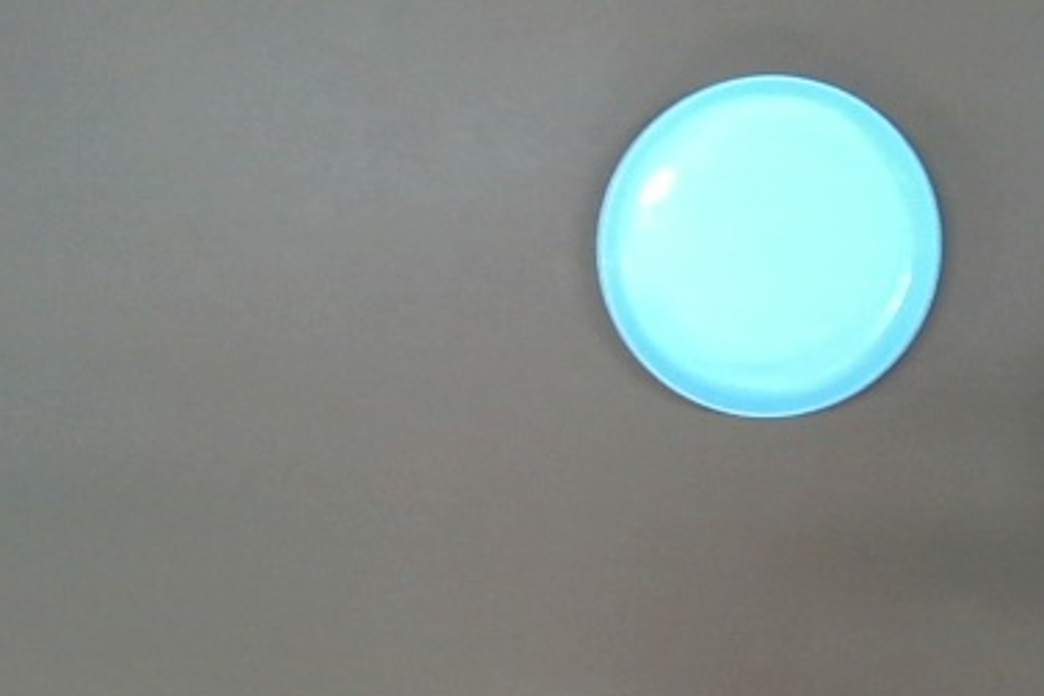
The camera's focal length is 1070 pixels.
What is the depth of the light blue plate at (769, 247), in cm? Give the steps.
Real size ≈ 18.7 cm
Edge pixels: (597, 245), (940, 245)
Size in the image = 940 − 597 = 343 px
Depth = focal length × real size ÷ size in the image = 1070 × 18.7 ÷ 343 = 58.3 cm
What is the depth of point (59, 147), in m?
0.634
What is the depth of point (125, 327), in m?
0.649
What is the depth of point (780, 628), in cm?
64.2
